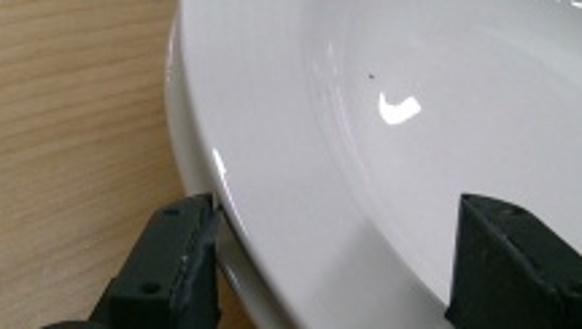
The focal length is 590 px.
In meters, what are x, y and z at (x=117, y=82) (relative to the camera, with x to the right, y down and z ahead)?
(-0.050, -0.023, 0.169)

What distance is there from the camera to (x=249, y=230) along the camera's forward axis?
0.296 feet

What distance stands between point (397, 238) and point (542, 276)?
0.07m

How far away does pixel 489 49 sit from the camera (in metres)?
0.19

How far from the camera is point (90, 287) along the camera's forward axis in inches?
5.10

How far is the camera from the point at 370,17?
0.557ft

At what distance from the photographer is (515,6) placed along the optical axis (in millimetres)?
195

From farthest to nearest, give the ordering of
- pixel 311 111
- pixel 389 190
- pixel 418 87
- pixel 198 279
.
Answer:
pixel 418 87, pixel 389 190, pixel 311 111, pixel 198 279

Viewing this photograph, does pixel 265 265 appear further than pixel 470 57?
No

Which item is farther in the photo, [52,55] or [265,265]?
[52,55]

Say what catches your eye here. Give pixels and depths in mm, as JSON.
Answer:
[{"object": "top plate", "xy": [524, 76], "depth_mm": 196}]

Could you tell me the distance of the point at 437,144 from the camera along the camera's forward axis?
0.568ft

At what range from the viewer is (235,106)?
101 millimetres

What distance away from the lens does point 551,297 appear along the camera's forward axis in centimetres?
6.7

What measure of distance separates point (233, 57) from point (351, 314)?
50mm

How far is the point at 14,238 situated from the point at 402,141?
104mm

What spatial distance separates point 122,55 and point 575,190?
0.484 ft

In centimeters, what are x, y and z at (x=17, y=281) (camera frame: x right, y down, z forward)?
(-5.9, 2.5, 12.4)
